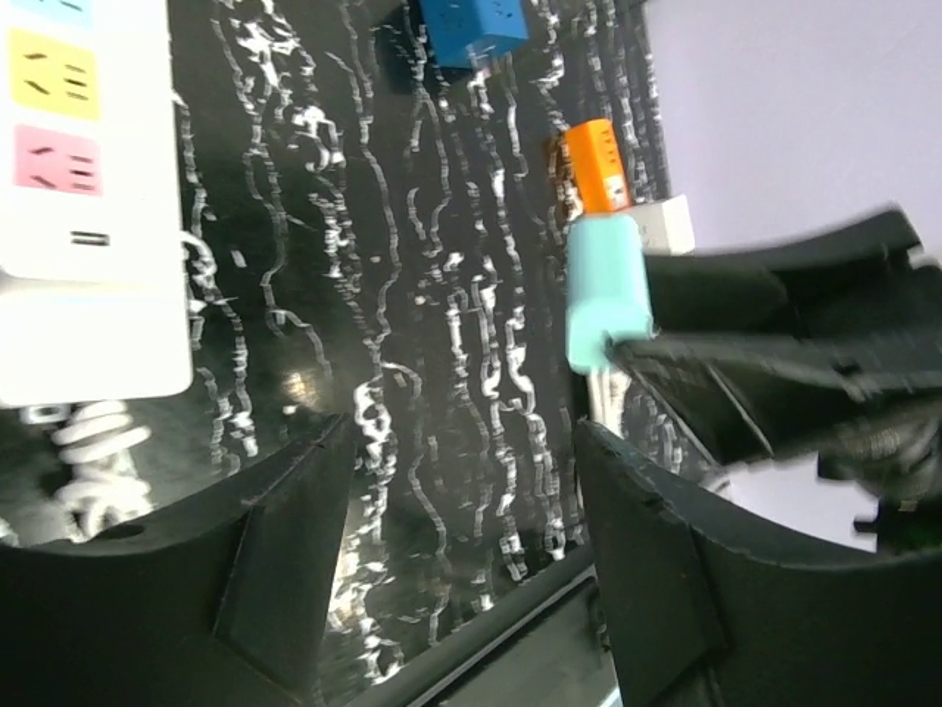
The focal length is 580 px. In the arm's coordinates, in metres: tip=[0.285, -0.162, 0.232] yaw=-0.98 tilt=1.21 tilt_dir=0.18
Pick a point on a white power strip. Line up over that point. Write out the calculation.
White power strip: pixel (93, 279)
Where the gripper would land: (158, 441)
Offset right in the image ~ -0.045 m
Offset up in the image ~ 0.071 m
Image right, in the arm's axes = (cos(yaw), sin(yaw)) = (cos(-0.98), sin(-0.98)) = (0.557, -0.830)
Image up, in the arm's axes = (-sin(yaw), cos(yaw)) = (0.830, 0.557)
Move = offset right * image right + offset up * image up = -0.045 * (0.557, -0.830) + 0.071 * (0.830, 0.557) = (0.034, 0.077) m
Target = tip + move = (0.285, -0.162) + (0.034, 0.077) = (0.319, -0.085) m
Length of the move = sqrt(0.034**2 + 0.077**2) = 0.084 m
Lined up before moving (within 0.02 m)? 0.084 >= 0.02, so no
